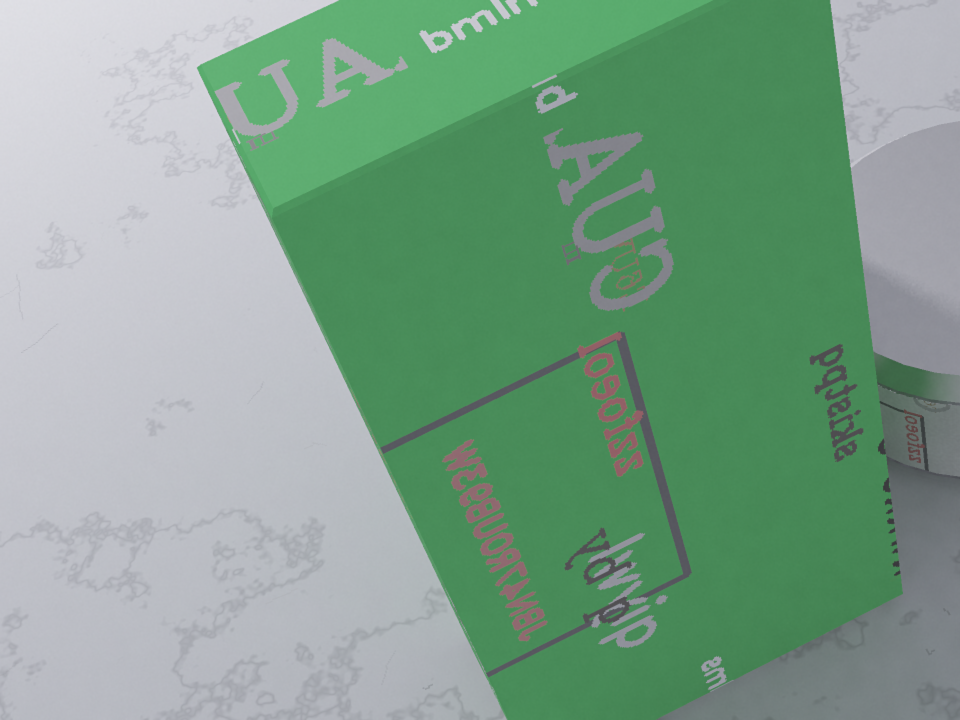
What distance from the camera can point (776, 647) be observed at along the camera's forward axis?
36.9 cm

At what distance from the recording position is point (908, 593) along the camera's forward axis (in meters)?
0.375

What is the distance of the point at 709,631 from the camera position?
35.5cm

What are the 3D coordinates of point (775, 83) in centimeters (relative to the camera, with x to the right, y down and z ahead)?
(4.4, -4.1, 26.4)

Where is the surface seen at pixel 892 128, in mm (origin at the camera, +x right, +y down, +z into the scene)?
(108, -61, 465)

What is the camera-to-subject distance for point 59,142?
0.549m

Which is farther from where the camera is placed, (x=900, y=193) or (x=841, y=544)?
(x=900, y=193)

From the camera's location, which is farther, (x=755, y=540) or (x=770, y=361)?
(x=755, y=540)

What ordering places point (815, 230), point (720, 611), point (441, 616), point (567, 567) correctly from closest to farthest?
point (815, 230) → point (567, 567) → point (720, 611) → point (441, 616)

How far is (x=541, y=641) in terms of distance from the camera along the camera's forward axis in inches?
13.20

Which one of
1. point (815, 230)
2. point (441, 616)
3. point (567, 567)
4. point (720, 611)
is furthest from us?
point (441, 616)

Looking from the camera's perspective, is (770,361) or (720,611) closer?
(770,361)

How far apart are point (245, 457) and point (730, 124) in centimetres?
21.3

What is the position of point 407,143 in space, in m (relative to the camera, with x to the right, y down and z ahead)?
(-0.010, -0.030, 0.246)

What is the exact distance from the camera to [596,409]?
11.70 inches

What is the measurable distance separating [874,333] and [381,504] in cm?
12.5

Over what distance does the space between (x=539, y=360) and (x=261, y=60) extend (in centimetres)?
6.4

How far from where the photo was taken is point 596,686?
35.3cm

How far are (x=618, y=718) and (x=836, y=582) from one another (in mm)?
53

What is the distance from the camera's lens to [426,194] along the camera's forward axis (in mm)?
252

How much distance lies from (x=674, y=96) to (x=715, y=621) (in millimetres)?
133

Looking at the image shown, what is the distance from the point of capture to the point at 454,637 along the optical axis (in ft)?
1.300

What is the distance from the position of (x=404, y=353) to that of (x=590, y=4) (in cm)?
5.9
